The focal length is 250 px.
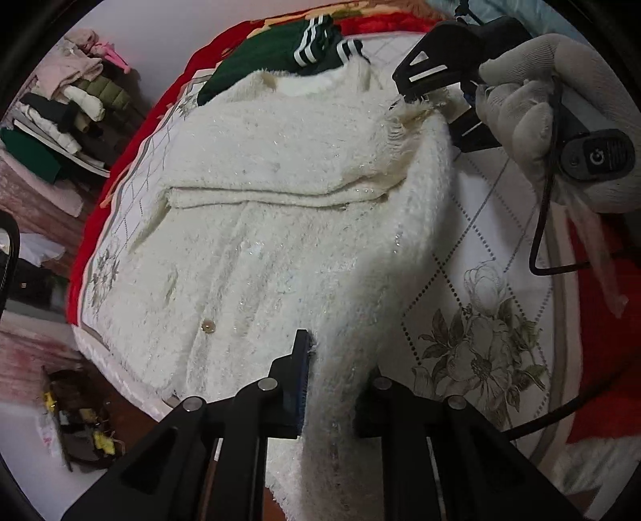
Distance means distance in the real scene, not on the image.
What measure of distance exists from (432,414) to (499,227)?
19.1 centimetres

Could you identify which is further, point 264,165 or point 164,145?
point 164,145

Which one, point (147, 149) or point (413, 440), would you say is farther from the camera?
point (147, 149)

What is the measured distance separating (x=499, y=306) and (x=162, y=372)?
34.2 centimetres

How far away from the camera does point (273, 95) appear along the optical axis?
0.849ft

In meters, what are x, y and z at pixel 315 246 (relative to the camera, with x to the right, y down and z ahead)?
(-0.005, -0.021, 0.196)

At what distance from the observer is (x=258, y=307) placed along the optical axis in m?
0.194

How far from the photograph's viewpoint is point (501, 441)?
44mm

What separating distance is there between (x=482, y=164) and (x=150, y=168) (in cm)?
59.1

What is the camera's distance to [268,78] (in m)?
0.272

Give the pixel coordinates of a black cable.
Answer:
(540, 224)

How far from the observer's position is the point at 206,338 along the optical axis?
21.2 cm

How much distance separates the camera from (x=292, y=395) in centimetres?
7.3

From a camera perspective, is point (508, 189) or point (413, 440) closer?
point (413, 440)

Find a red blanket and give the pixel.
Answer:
(597, 320)

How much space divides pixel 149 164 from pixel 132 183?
0.062m

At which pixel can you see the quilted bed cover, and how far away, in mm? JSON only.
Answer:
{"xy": [492, 249], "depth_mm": 176}

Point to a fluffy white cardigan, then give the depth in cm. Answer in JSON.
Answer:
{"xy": [280, 224], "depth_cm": 21.1}

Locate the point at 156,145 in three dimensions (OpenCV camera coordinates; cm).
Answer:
(-40.7, -31.1, 43.8)

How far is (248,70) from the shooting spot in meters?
0.319

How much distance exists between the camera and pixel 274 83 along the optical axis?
0.904 feet
